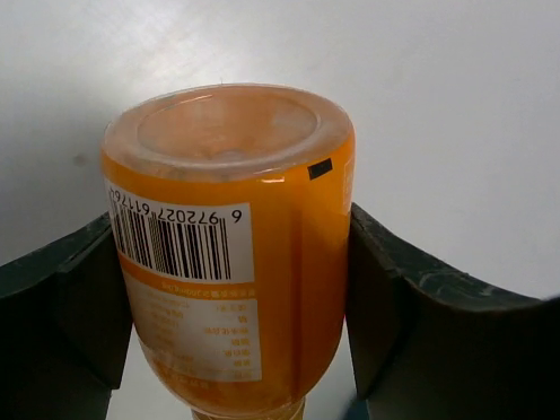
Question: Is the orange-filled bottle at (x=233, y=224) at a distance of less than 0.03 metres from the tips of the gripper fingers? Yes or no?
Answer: No

